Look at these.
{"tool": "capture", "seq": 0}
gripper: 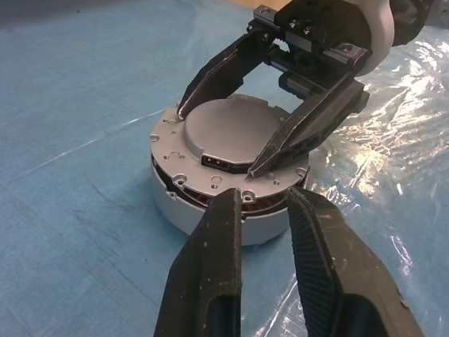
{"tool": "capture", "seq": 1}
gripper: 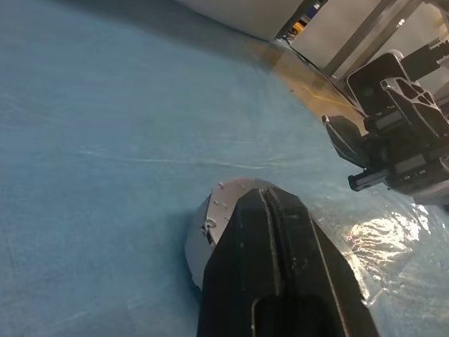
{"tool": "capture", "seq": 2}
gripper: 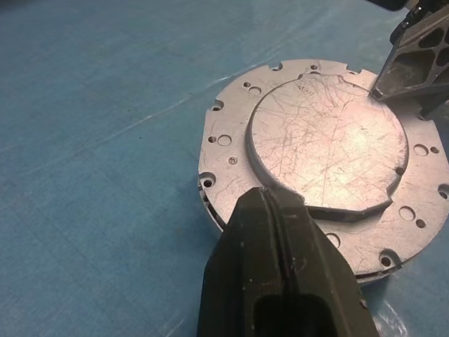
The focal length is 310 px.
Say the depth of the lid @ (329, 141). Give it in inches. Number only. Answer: 4.4
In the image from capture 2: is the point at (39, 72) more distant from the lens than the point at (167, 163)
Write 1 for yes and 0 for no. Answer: 1
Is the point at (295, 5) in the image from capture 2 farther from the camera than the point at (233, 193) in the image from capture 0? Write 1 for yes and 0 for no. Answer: 1
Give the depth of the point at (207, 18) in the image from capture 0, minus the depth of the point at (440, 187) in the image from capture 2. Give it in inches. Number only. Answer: 14.5
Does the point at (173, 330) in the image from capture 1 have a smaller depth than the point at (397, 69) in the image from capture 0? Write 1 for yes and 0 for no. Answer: 1
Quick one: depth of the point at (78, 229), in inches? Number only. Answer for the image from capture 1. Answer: 6.9
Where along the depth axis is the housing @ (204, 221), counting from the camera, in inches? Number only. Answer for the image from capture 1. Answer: 6.9
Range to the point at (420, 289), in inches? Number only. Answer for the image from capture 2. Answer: 4.8
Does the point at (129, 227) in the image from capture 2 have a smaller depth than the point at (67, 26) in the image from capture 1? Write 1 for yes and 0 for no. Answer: 1
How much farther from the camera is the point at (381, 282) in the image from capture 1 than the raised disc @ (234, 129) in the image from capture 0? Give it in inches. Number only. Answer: 5.4
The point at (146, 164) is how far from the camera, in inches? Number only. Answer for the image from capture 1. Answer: 9.6
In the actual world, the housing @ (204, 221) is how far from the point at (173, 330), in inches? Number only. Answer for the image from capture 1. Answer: 2.3
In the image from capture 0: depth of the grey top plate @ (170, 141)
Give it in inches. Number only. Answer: 6.8
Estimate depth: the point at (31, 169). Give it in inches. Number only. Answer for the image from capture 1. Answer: 7.4
